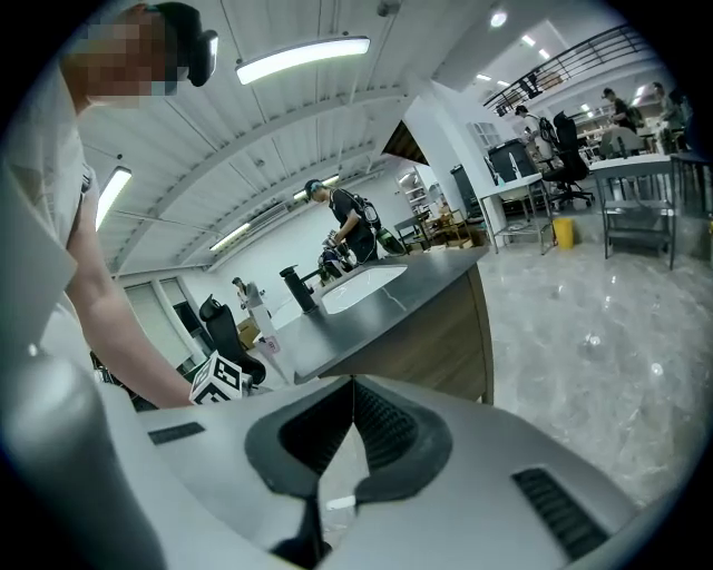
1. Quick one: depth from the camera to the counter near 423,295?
Roughly 30 centimetres from the viewpoint.
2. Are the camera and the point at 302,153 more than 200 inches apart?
No
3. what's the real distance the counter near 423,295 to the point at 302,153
The distance is about 345 centimetres.
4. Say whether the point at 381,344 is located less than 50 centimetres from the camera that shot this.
Yes
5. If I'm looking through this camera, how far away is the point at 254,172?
The camera is 224 centimetres from the point at 254,172.
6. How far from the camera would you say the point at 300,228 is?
384 centimetres.
